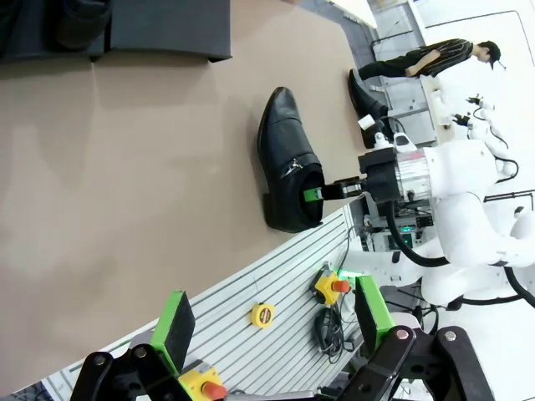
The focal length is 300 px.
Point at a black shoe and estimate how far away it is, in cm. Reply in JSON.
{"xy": [290, 163], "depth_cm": 52.0}
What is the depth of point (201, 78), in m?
0.489
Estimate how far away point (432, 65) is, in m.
2.342
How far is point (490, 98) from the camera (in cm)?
261.1
